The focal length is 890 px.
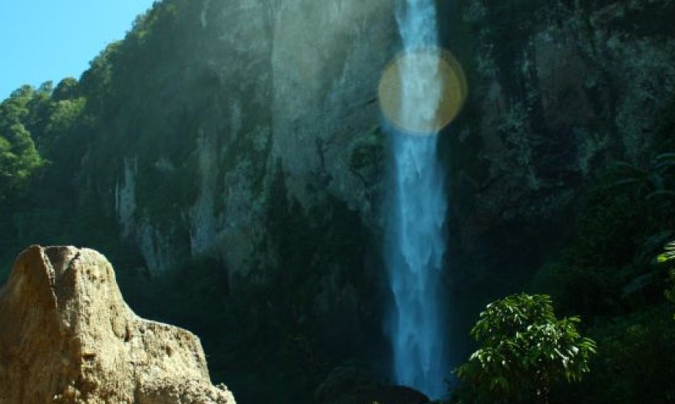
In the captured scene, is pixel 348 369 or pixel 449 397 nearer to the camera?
pixel 449 397

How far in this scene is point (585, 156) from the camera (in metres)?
33.1

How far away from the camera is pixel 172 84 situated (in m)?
56.0

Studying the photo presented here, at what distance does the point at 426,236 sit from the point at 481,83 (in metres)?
6.88

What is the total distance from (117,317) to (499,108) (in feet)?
98.1

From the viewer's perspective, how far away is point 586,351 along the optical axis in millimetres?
12790

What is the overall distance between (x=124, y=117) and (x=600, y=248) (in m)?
42.2

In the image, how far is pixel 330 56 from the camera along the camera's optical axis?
43454mm

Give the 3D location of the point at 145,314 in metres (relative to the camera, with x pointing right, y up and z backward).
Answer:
(-9.25, -5.41, -43.27)

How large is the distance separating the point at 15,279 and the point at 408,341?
30.6 metres

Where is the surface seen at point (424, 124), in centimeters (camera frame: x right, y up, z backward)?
(386, 344, -3933)

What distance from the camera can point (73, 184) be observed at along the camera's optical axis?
63.4m

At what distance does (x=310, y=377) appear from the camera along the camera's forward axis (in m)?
38.8

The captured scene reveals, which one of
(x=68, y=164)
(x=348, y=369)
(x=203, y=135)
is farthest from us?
(x=68, y=164)

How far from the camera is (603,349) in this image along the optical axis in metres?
17.2

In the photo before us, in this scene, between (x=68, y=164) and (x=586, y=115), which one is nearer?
(x=586, y=115)

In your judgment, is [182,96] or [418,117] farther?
[182,96]

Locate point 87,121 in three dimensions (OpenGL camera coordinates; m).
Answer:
(-18.26, 5.88, -65.35)

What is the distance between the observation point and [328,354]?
131 ft

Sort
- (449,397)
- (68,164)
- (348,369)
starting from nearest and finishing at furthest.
(449,397)
(348,369)
(68,164)

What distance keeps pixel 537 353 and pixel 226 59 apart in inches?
1588

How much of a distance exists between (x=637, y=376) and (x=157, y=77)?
47855mm

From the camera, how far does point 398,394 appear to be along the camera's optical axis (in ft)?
88.8
